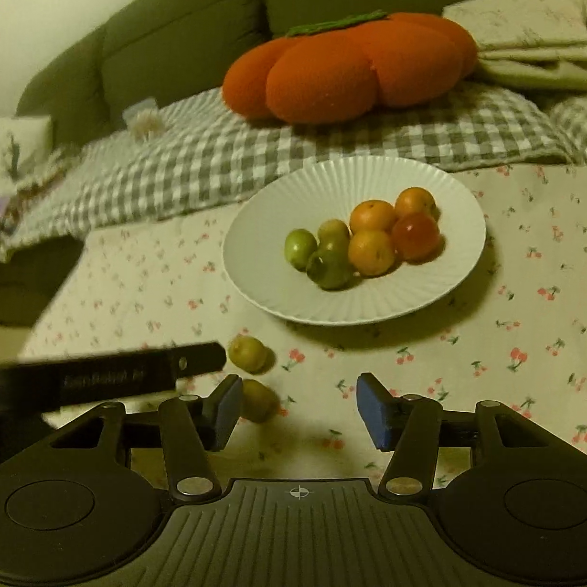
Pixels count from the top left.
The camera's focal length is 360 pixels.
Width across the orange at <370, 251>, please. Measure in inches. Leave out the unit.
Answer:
1.3
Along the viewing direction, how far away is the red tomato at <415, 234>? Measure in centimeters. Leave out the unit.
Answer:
23.6
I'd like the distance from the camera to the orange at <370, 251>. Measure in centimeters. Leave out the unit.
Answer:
25.1
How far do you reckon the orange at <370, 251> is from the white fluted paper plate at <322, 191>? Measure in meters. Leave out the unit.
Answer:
0.110
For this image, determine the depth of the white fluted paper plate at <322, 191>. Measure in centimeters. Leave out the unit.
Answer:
33.2
